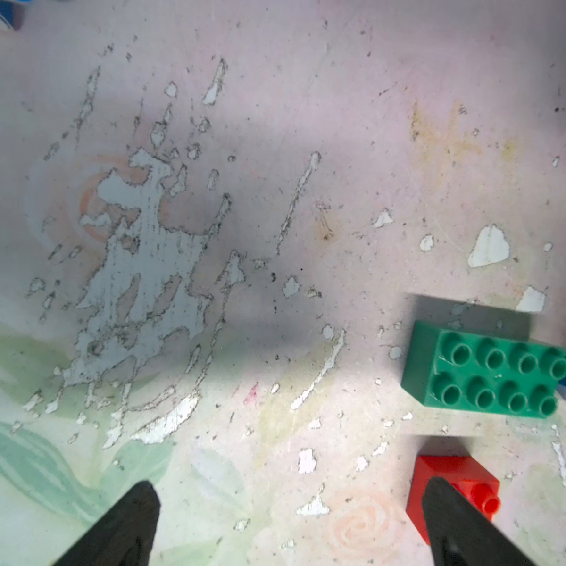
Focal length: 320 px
A ruler laid along the green brick at (x=464, y=372) would read about 6.5cm.
